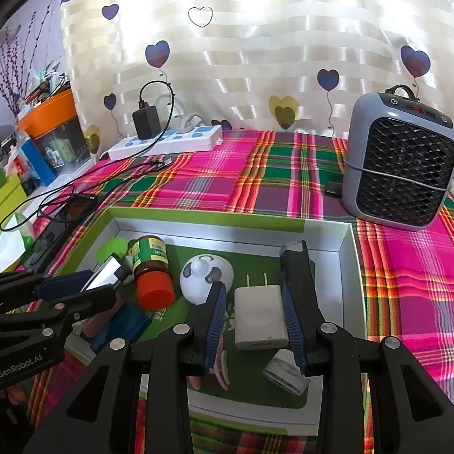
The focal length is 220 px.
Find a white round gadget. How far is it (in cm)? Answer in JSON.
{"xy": [201, 270], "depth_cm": 14.7}
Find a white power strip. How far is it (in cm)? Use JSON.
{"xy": [203, 137], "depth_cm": 34.2}
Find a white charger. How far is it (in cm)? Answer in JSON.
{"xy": [260, 328], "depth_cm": 12.1}
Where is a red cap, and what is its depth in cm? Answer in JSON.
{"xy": [155, 288], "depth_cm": 13.4}
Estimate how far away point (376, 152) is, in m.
0.152
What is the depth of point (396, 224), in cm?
18.7
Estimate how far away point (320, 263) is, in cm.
17.4
